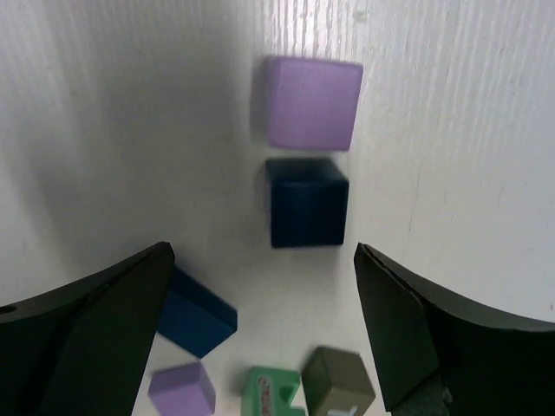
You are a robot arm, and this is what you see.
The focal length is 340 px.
In a y-up frame laid over the photo, is the y component of the offset vector from the smaller lilac cube near (x=181, y=390) toward the dark blue cube near (x=306, y=202) positive or negative? -> Positive
Judged from the camera's view, is the sentence 'the olive block near (x=340, y=381) is not on the gripper's left' true or false? -> True
With y measured upward from the image's bottom edge, which of the olive block near (x=340, y=381) or the dark blue cube near (x=306, y=202) comes first when sorting by y ascending? -> The olive block
If a bug swapped left and right in a detector, which object would it wrongly call the right one, the dark blue cube near (x=306, y=202) or the smaller lilac cube near (x=181, y=390)? -> The smaller lilac cube
